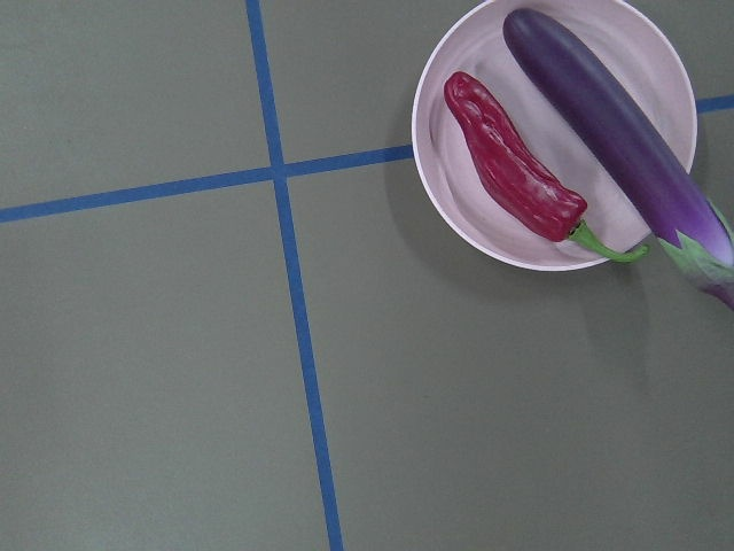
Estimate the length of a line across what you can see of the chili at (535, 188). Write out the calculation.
Real size ≈ 15.5 cm
Opposite edges: (445, 98), (603, 256)
Apparent size = √((603 - 445)² + (256 - 98)²) = 223 px
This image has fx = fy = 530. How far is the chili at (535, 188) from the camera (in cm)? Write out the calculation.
Depth = focal length × real size / apparent size = 530 × 15.5 / 223 = 36.8 cm
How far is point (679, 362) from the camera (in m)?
0.402
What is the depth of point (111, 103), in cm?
40.2
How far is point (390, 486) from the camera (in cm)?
40.5
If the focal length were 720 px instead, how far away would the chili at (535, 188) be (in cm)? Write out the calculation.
Depth = focal length × real size / apparent size = 720 × 15.5 / 223 = 50.0 cm
